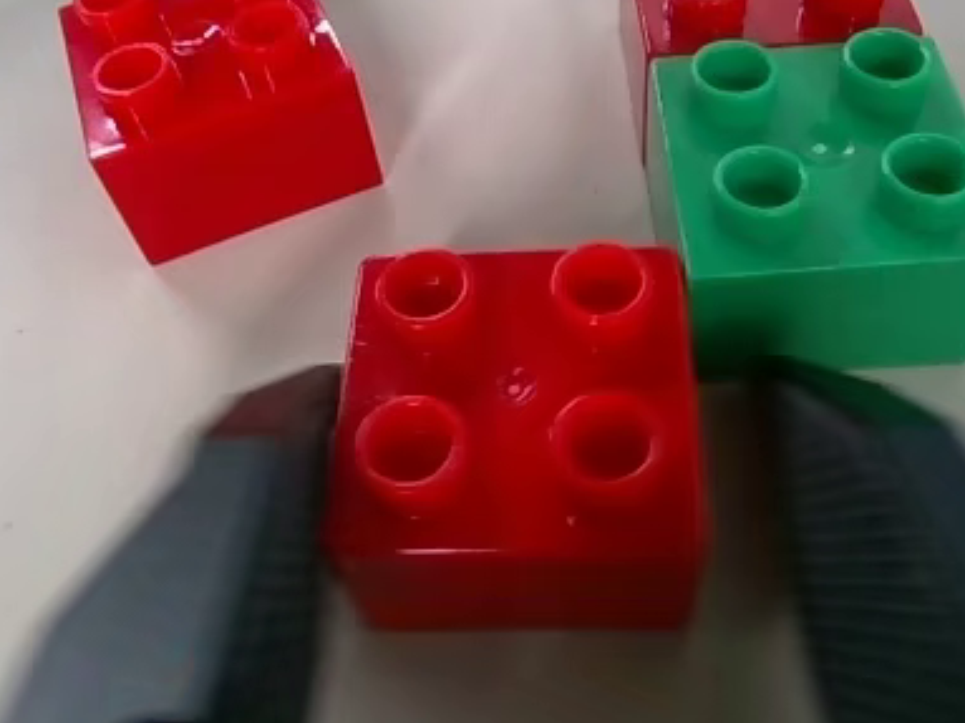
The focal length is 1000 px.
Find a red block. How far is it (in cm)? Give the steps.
Location: (520, 447)
Endpoints: (516, 253), (516, 626)
Apparent size = 626 - 253 = 373 px
Physical size ~ 3.6 cm
Distance from the camera = focal length * physical size / apparent size = 1000 * 3.6 / 373 = 9.7 cm
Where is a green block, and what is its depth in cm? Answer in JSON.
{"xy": [827, 200], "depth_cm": 9.8}
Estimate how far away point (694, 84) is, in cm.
10.6
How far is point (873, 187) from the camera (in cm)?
9.9
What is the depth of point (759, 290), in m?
0.095
